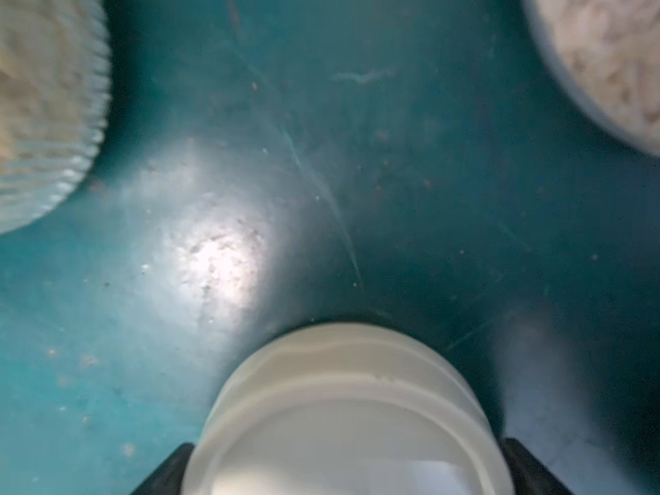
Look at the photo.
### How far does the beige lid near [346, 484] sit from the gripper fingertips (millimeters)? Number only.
20

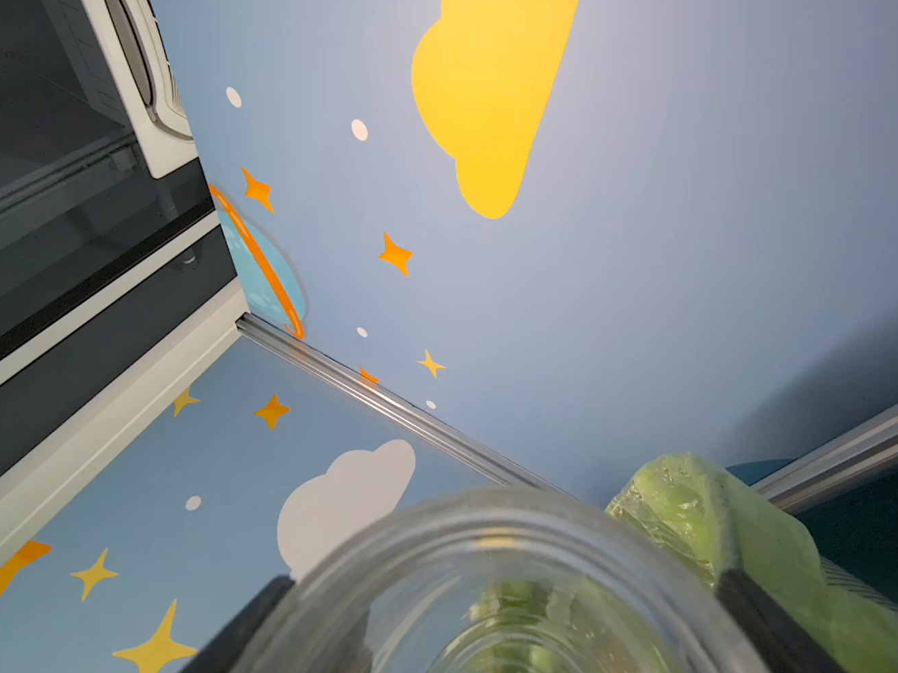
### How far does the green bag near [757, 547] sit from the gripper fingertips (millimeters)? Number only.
174

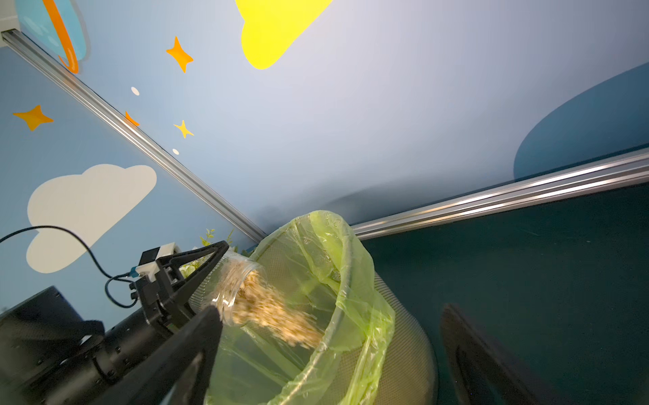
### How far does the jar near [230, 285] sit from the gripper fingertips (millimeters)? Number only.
218

